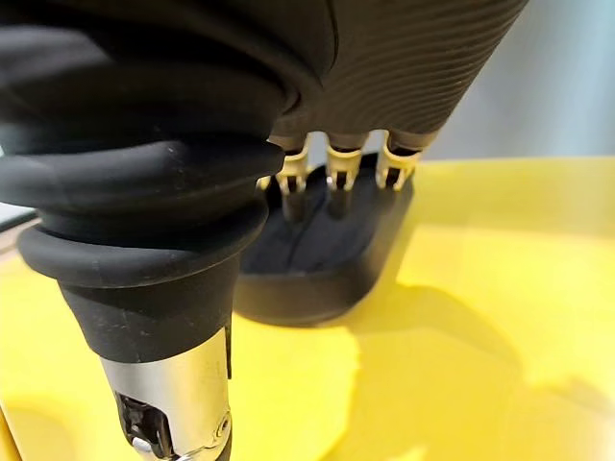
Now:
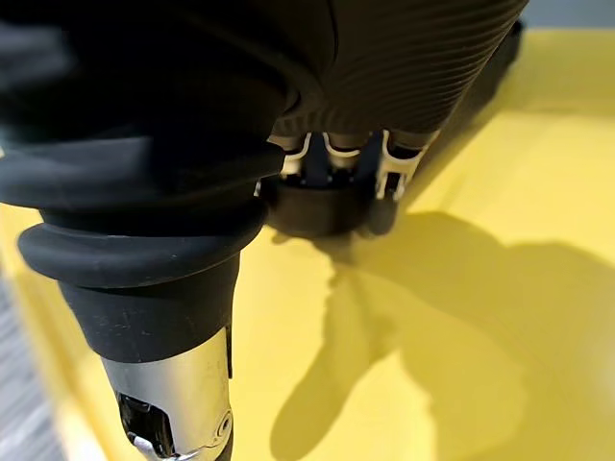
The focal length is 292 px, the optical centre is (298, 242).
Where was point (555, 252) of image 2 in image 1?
[457, 321]
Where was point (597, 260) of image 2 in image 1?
[488, 324]
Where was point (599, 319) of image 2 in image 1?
[495, 370]
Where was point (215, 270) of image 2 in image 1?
on the gripper
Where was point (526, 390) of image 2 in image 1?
[448, 437]
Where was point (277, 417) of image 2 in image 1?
out of view
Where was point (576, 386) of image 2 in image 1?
[486, 428]
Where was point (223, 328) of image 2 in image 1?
on the gripper
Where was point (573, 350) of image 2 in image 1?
[479, 397]
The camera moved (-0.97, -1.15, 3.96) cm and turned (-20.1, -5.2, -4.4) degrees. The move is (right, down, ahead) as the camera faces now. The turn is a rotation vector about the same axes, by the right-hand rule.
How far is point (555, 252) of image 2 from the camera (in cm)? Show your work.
Same point in image 1: (457, 321)
Lens distortion: small
With the camera's turn undone = (457, 321) rotated by (20.1, 5.2, 4.4) degrees = (483, 231)
Parallax in x = 483 - 555 = -72 px
Pixels from centre = 483 - 298 = 185 px
Depth = (focal length × move right - pixels from centre × move ahead) / parallax = (292 × (-0.97) - 185 × 3.96) / (-72) = (-283.24 - 732.6) / (-72) = -1015.84 / (-72) = 14.1 cm
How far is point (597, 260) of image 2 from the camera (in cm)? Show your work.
Same point in image 1: (488, 324)
Lens distortion: small
With the camera's turn undone = (488, 324) rotated by (20.1, 5.2, 4.4) degrees = (515, 237)
Parallax in x = 515 - 597 = -82 px
Pixels from centre = 515 - 298 = 217 px
Depth = (focal length × move right - pixels from centre × move ahead) / parallax = (292 × (-0.97) - 217 × 3.96) / (-82) = (-283.24 - 859.32) / (-82) = -1142.56 / (-82) = 13.9 cm
